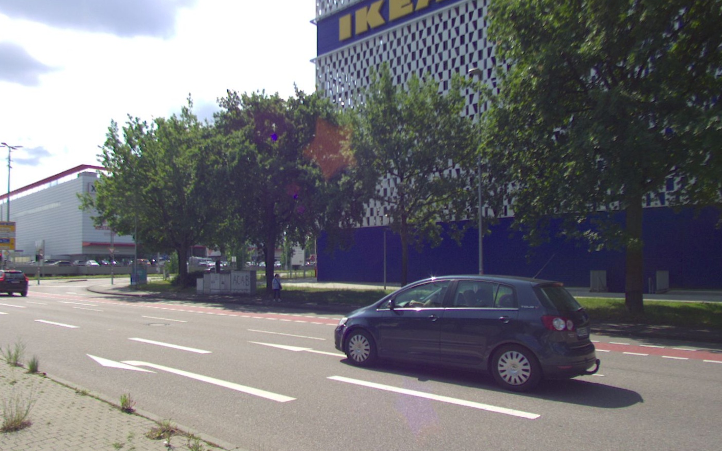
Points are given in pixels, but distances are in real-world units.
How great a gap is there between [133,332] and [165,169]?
1143 inches

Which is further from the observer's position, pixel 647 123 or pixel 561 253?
pixel 561 253

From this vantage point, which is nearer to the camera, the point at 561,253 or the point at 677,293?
the point at 677,293

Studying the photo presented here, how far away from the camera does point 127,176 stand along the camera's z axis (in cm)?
3460

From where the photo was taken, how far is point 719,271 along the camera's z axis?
97.7 feet

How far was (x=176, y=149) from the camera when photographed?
1487 inches

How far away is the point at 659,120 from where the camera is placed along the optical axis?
1577cm

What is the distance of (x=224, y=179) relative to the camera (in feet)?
86.6

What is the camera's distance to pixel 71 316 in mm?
16845

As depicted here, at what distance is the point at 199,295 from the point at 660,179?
27.7 meters

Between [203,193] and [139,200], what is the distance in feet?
27.2

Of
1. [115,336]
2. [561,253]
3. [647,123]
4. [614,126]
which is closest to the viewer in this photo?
[115,336]

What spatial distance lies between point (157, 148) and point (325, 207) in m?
18.1

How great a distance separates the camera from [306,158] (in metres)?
30.4

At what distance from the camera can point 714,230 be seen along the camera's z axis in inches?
1183

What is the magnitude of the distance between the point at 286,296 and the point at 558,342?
2520 centimetres

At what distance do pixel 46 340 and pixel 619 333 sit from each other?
417 inches

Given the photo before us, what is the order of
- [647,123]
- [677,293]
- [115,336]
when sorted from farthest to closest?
1. [677,293]
2. [647,123]
3. [115,336]

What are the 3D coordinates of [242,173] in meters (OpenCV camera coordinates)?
(-6.22, -2.63, 26.34)

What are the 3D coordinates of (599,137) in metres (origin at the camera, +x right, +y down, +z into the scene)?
(6.41, -2.29, 14.68)

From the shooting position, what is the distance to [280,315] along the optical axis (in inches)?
799

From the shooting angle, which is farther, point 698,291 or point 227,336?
point 698,291

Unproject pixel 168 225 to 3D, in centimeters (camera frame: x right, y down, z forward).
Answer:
(-1511, 1, 3876)
